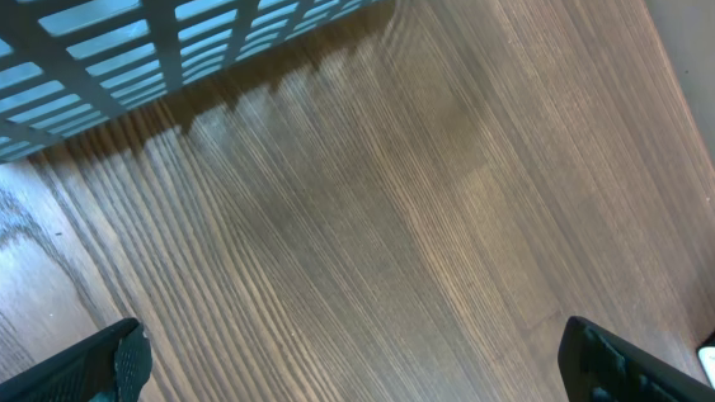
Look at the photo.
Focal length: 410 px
Say which is more distant from the camera: pixel <175, 336> or pixel <456, 217>. pixel <456, 217>
Estimate the camera's range to pixel <324, 279>. Round it. Say it as you would aloud. thirty-three centimetres
Find the depth of pixel <310, 280>. Round it. Say it as you would aloud. thirty-three centimetres
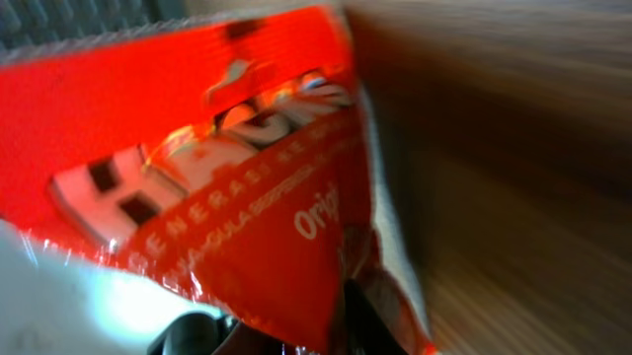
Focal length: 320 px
Say which is more distant from the camera: pixel <431, 168> or pixel <581, 85>. pixel <431, 168>
Estimate the camera's range to pixel <398, 83>. Round it. Say it as you would aloud. eleven centimetres
Find the depth of pixel <629, 158>. Round it. Say it as you would aloud. six centimetres
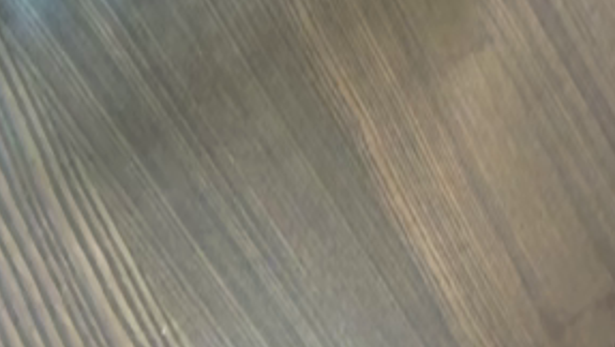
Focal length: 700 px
Say which is more distant from the camera: pixel <331, 290> or pixel <20, 56>. pixel <331, 290>
Estimate the camera's range to pixel <575, 174>. Round it. Say it as you would aloud. forty-one centimetres
Find the depth of pixel <384, 315>. Round it. Say it as you would aloud. thirty-seven centimetres
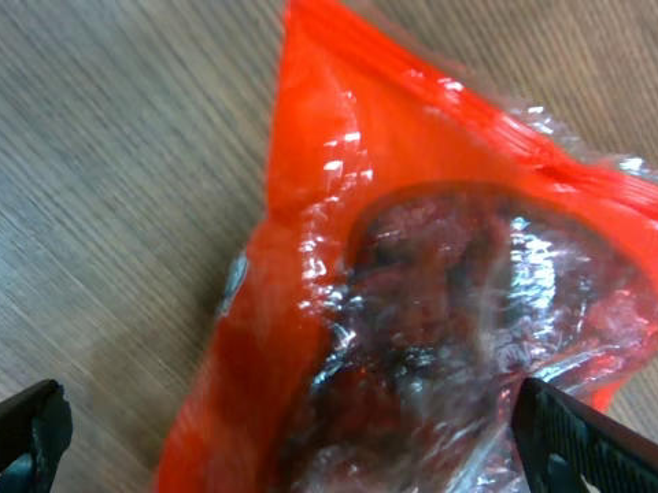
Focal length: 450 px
Say which is more distant from the camera: pixel <651, 437> or pixel <562, 284>. pixel <651, 437>
Estimate the camera's range to pixel <579, 436>. Round it. Say it as you would aloud. eight centimetres
Find the depth of pixel <451, 65>. Round it. Say it as you would aloud. eleven centimetres
